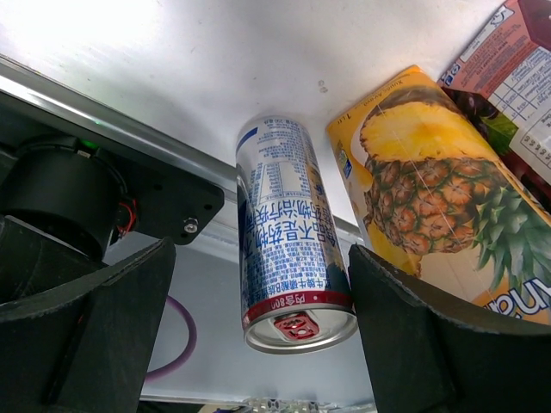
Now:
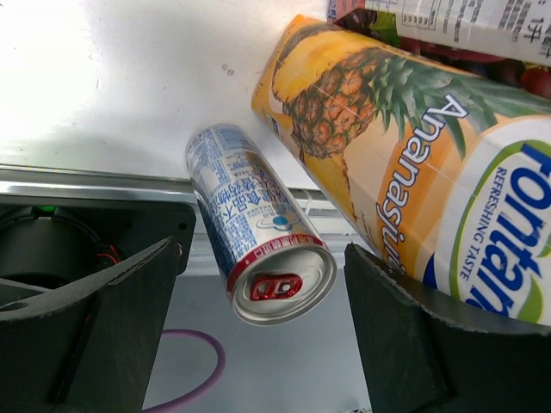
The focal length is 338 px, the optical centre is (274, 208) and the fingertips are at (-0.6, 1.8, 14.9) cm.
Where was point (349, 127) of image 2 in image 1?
[438, 237]
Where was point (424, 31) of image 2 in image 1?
[540, 163]
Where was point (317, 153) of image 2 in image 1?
[389, 234]
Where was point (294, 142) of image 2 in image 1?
[364, 201]
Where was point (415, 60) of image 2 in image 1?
[530, 205]
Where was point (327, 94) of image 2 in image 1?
[425, 184]
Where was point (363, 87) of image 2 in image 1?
[470, 206]
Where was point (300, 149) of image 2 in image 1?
[369, 213]
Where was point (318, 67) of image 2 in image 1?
[424, 148]
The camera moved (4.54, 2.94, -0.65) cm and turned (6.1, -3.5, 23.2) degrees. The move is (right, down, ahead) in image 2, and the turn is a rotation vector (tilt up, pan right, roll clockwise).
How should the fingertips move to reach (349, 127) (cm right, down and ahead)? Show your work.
Match in image 1: (438, 237)
Lens distortion: small
Without the rotation = (438, 237) rotated by (-6.1, 3.5, -23.2) degrees = (470, 200)
Disparity in x = 470 - 349 = 121 px
Pixels from centre = 470 - 274 = 196 px
Depth = (focal length * move right - pixels from centre * move ahead) / disparity = (338 * 4.54 - 196 * (-0.65)) / 121 = (1534.52 - (-127.4)) / 121 = 1661.92 / 121 = 13.7 cm
Right of the camera = (x - centre x) * depth / focal length = (349 - 274) * 13.7 / 338 = 3.0 cm
Down from the camera = (y - centre y) * depth / focal length = (127 - 208) * 13.7 / 338 = -3.3 cm
From the fingertips = (right, down, depth) - fingertips = (3.0, -3.3, 13.7) - (-0.6, 1.8, 14.9) = (3.6, -5.1, -1.2) cm
Would the fingertips close on that exact spot? no
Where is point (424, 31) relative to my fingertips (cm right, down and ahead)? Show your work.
Match in image 1: (540, 163)
Lens distortion: small
Without the rotation = (540, 163) rotated by (-6.1, 3.5, -23.2) degrees = (533, 90)
Disparity in x = 533 - 424 = 109 px
Pixels from centre = 533 - 274 = 259 px
Depth = (focal length * move right - pixels from centre * move ahead) / disparity = (338 * 4.54 - 259 * (-0.65)) / 109 = (1534.52 - (-168.35)) / 109 = 1702.87 / 109 = 15.6 cm
Right of the camera ≈ 7.0 cm
Down from the camera ≈ -8.3 cm
From the fingertips = (right, down, depth) - fingertips = (7.0, -8.3, 15.6) - (-0.6, 1.8, 14.9) = (7.6, -10.1, 0.7) cm
Would the fingertips close on that exact spot? no
